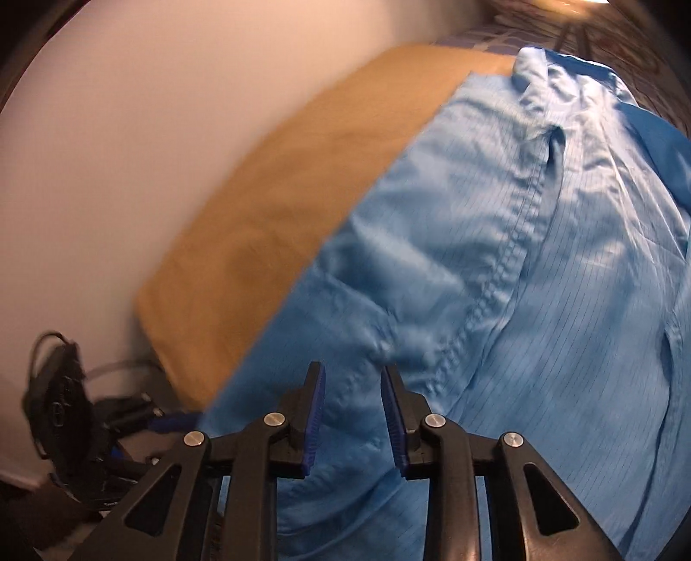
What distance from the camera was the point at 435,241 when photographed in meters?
0.169

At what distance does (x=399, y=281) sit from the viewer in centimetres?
16.5

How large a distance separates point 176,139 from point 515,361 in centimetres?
45.9

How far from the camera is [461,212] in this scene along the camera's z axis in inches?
6.75

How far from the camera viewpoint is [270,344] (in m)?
0.177

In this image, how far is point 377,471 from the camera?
128 mm

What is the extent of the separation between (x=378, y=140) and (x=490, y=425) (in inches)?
10.87

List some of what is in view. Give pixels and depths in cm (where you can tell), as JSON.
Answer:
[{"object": "white wall", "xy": [129, 129]}, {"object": "garment", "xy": [496, 258], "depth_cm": 15.3}]

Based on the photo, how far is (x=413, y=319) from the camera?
15.6 centimetres

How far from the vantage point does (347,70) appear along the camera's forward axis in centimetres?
39.6

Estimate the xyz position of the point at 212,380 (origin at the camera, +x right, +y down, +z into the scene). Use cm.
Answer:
(-11.8, 7.8, 21.7)

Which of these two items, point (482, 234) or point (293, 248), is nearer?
point (482, 234)

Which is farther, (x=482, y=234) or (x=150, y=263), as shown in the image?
(x=150, y=263)

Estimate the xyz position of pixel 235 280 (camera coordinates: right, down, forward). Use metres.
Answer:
(-0.104, -0.013, 0.248)

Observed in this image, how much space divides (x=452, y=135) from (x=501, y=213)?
93 mm

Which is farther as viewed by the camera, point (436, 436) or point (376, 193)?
point (376, 193)

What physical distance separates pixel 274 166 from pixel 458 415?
31.6 centimetres

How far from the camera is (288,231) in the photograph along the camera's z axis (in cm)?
24.3
